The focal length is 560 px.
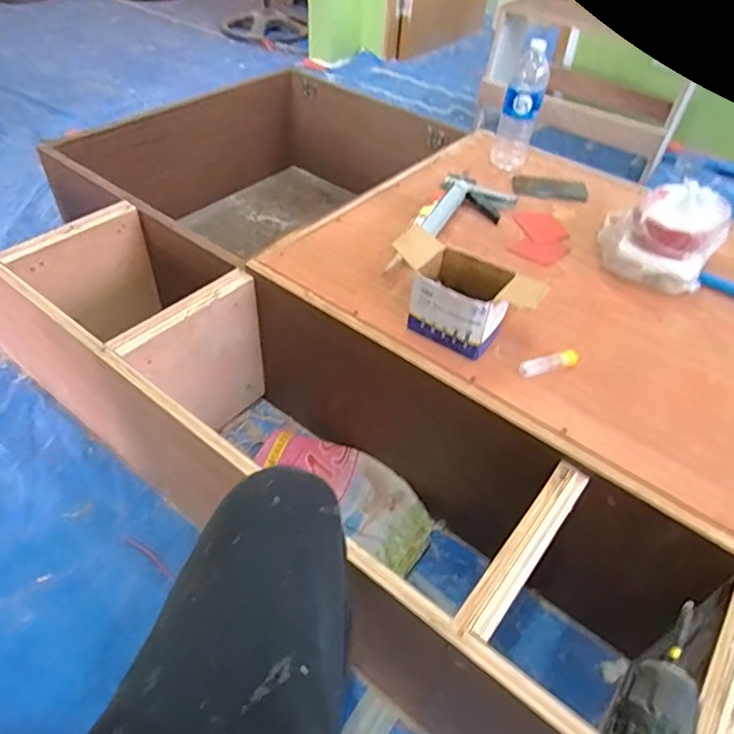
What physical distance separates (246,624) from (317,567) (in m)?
0.071

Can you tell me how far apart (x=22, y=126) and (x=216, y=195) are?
80.7 cm

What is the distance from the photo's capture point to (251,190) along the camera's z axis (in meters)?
1.714

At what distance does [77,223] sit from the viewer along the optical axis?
1022mm

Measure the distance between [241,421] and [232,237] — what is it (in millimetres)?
641

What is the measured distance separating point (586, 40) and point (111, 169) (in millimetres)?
1668

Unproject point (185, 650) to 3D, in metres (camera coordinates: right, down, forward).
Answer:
(-0.142, 0.222, 0.441)

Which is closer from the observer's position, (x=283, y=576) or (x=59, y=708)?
(x=283, y=576)

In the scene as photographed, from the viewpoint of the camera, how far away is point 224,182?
165.8cm

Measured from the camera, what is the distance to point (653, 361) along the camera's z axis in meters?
0.818

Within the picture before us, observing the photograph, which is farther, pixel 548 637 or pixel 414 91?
pixel 414 91

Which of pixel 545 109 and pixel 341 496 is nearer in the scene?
pixel 341 496

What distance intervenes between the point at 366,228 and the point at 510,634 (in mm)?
729

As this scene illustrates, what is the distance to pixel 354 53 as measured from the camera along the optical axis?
245.4 cm

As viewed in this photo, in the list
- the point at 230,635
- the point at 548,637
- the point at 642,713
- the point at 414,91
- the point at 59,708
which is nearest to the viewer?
the point at 642,713

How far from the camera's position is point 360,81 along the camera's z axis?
242.3 centimetres

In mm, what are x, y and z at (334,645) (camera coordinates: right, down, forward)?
(-27, 234, 472)

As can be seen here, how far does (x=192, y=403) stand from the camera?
1002mm

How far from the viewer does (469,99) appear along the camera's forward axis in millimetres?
2359

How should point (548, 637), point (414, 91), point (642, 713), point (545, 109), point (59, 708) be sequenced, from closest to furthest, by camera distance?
point (642, 713) → point (59, 708) → point (548, 637) → point (545, 109) → point (414, 91)

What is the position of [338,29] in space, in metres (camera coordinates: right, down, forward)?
(-0.120, -1.432, 2.388)

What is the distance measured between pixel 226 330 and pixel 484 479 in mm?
515

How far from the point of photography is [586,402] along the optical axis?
770 millimetres
